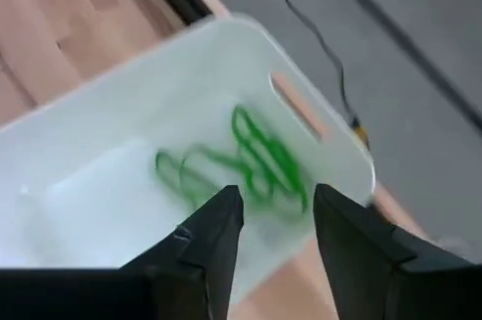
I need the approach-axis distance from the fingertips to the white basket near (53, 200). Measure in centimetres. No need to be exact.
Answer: approximately 9 centimetres
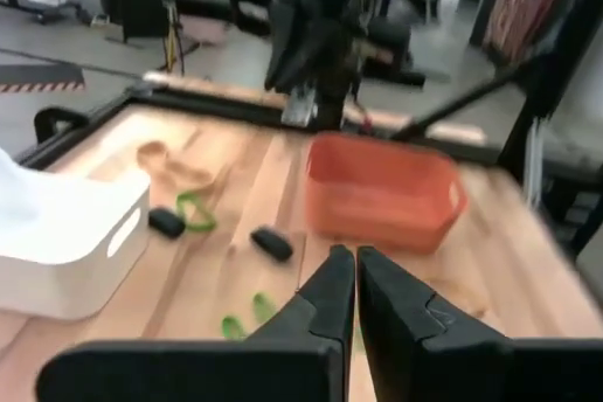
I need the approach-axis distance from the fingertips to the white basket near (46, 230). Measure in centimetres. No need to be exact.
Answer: approximately 27 centimetres
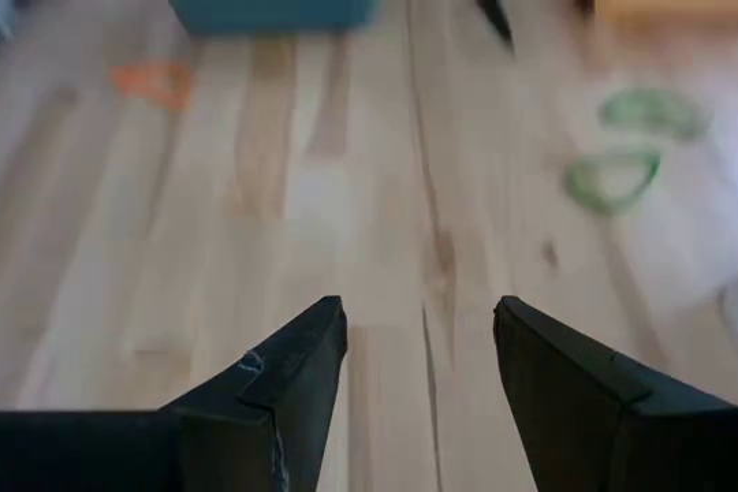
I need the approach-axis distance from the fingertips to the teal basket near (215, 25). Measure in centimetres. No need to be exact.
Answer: approximately 33 centimetres
